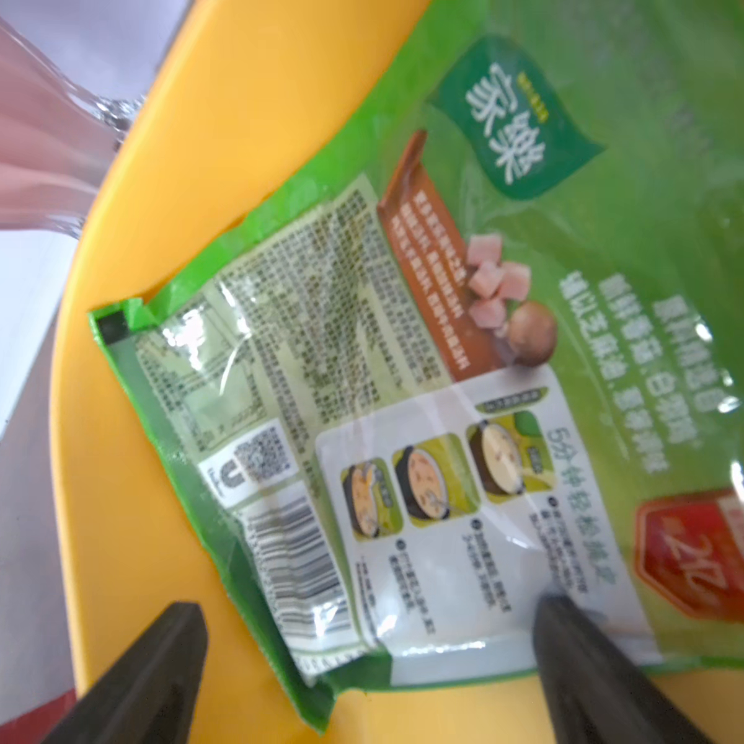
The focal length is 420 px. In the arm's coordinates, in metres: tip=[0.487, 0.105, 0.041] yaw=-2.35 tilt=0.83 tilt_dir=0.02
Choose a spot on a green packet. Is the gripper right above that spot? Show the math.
Green packet: pixel (550, 352)
Where the gripper would land: (376, 598)
Gap right in the picture ~ 0.040 m
Gap up in the picture ~ 0.053 m
Picture right, in the arm's axes = (cos(yaw), sin(yaw)) = (cos(-2.35), sin(-2.35)) = (-0.703, -0.711)
Picture up, in the arm's axes = (-sin(yaw), cos(yaw)) = (0.711, -0.703)
Move = gap right * picture right + gap up * picture up = 0.040 * (-0.703, -0.711) + 0.053 * (0.711, -0.703) = (0.010, -0.066) m
Goal = tip + move = (0.487, 0.105) + (0.010, -0.066) = (0.497, 0.039) m
Length of the move = sqrt(0.010**2 + (-0.066)**2) = 0.067 m
Lined up (within 0.02 m)? 0.067 >= 0.02, so no
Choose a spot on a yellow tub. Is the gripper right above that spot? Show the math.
Yellow tub: pixel (265, 79)
Where the gripper would land: (376, 598)
Gap right in the picture ~ -0.006 m
Gap up in the picture ~ 0.109 m
Picture right, in the arm's axes = (cos(yaw), sin(yaw)) = (cos(-2.35), sin(-2.35)) = (-0.703, -0.711)
Picture up, in the arm's axes = (-sin(yaw), cos(yaw)) = (0.711, -0.703)
Move = gap right * picture right + gap up * picture up = -0.006 * (-0.703, -0.711) + 0.109 * (0.711, -0.703) = (0.082, -0.072) m
Goal = tip + move = (0.487, 0.105) + (0.082, -0.072) = (0.569, 0.033) m
Length of the move = sqrt(0.082**2 + (-0.072)**2) = 0.109 m
Lined up (within 0.02 m)? 0.109 >= 0.02, so no
